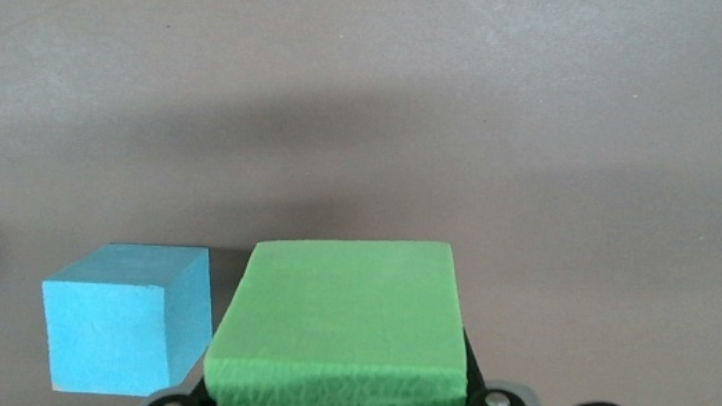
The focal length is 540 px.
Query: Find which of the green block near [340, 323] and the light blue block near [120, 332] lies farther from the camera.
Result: the light blue block
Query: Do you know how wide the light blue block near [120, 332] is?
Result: 8.2 centimetres
